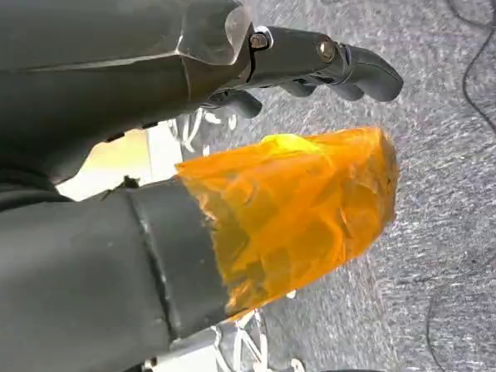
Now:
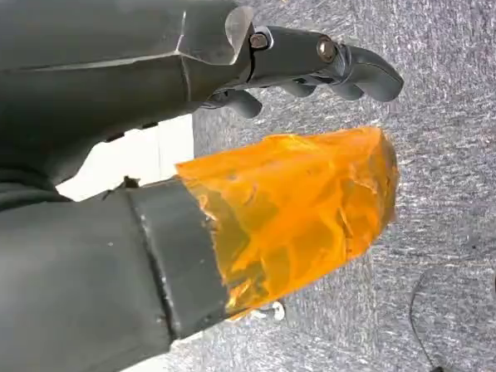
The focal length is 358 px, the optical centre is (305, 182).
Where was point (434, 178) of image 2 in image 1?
[422, 201]
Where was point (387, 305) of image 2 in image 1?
[404, 339]
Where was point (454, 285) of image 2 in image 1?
[464, 304]
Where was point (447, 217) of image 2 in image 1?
[442, 237]
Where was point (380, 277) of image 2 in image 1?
[391, 311]
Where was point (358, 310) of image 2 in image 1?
[377, 351]
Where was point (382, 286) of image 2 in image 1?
[395, 319]
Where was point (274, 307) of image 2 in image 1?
[293, 365]
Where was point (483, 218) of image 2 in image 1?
[475, 231]
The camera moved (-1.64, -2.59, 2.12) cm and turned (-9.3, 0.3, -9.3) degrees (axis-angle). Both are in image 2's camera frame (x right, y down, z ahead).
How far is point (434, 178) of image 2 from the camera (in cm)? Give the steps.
Same point in image 1: (422, 201)
Lens distortion: small
With the camera's turn undone = (422, 201) rotated by (9.3, -0.3, 9.3) degrees = (420, 162)
Parallax in y = 162 − 178 = -16 px
Pixels from centre = 162 − 182 = -20 px
Depth = (focal length × move down − pixels from centre × move ahead) / parallax = (358 × (-2.59) − (-20) × 2.12) / (-16) = (-927.22 − (-42.4)) / (-16) = -884.82 / (-16) = 55.3 cm
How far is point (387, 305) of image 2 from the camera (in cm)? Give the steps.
Same point in image 1: (404, 339)
Lens distortion: small
With the camera's turn undone = (404, 339) rotated by (9.3, -0.3, 9.3) degrees = (376, 287)
Parallax in y = 287 − 305 = -18 px
Pixels from centre = 287 − 182 = 105 px
Depth = (focal length × move down − pixels from centre × move ahead) / parallax = (358 × (-2.59) − 105 × 2.12) / (-18) = (-927.22 − 222.6) / (-18) = -1149.82 / (-18) = 63.9 cm
